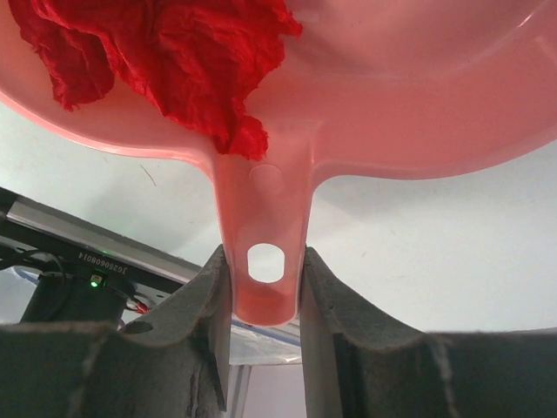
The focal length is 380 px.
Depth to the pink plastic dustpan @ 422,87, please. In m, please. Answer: Roughly 0.105 m from the viewpoint.
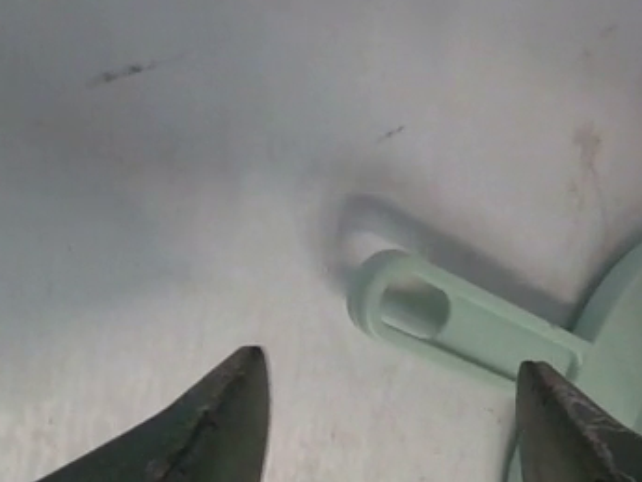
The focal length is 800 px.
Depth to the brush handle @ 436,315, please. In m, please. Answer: Roughly 0.201 m from the viewpoint.
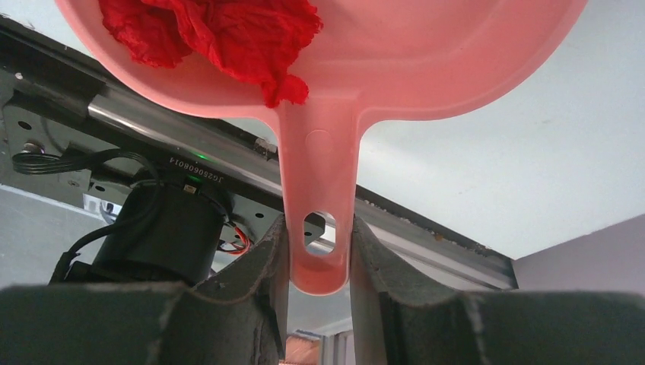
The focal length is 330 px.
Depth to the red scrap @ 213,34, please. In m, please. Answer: Roughly 0.085 m from the viewpoint.
